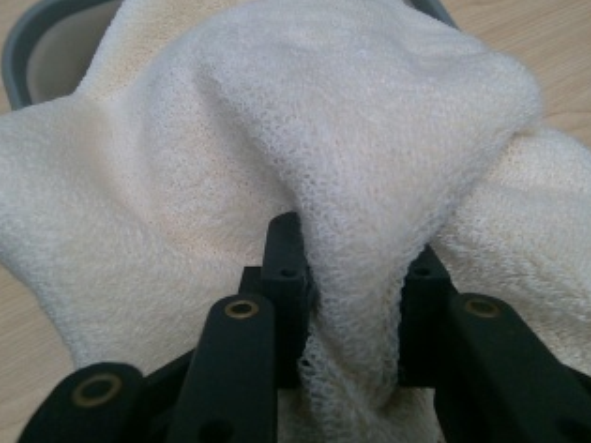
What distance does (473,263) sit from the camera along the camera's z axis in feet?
0.272

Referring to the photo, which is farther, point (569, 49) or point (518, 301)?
point (569, 49)

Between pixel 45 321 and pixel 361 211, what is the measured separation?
9.37 inches

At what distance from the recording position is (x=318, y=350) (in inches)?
2.92

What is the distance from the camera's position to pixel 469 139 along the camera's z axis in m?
0.077

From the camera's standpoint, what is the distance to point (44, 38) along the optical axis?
190mm

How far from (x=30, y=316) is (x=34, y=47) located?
151mm

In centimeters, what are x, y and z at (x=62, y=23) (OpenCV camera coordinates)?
(-11.2, -9.5, 19.4)

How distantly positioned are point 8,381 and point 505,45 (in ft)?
1.264

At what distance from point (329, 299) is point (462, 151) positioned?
0.122 ft

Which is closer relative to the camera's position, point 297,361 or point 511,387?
point 511,387

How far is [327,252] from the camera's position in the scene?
0.239 feet

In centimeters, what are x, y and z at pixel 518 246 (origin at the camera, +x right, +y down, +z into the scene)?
(4.4, 0.5, 8.0)

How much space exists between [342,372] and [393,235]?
1.04 inches

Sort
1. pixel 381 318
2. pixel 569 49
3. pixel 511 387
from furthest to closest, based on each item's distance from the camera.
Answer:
pixel 569 49, pixel 381 318, pixel 511 387

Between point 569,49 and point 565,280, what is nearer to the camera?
point 565,280

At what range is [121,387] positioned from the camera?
0.057m

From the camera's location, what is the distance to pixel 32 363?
0.233 m

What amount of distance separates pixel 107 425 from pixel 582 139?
317mm

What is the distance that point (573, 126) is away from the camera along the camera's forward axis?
273 millimetres

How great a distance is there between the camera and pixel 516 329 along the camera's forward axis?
2.49 inches

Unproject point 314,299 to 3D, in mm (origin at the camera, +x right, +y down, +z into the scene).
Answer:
(3, 15, 76)

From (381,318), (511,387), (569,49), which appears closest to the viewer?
(511,387)
